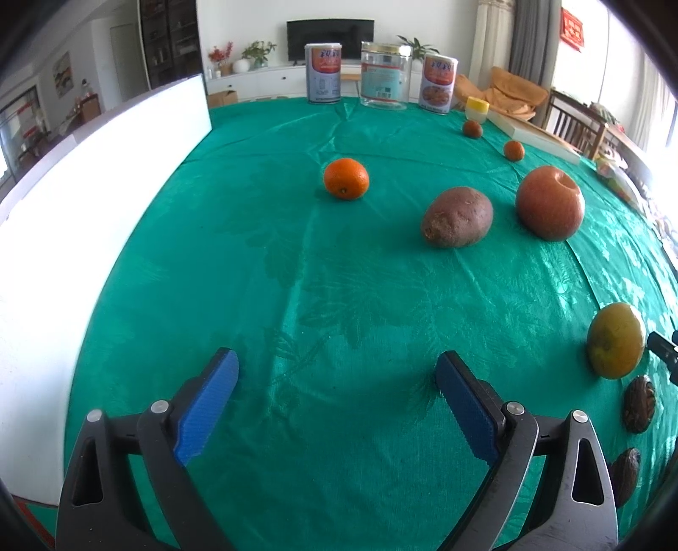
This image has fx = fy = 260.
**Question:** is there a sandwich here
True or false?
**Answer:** False.

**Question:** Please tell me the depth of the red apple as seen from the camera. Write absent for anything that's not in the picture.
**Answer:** ~0.149 metres.

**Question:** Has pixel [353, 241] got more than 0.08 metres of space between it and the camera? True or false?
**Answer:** True.

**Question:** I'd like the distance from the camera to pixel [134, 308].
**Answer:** ~0.133 metres.

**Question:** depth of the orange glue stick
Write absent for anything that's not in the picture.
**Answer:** absent

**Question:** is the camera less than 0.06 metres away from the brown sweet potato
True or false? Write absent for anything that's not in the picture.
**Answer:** False.

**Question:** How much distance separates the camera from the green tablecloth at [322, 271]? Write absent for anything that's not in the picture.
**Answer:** ~0.151 metres.

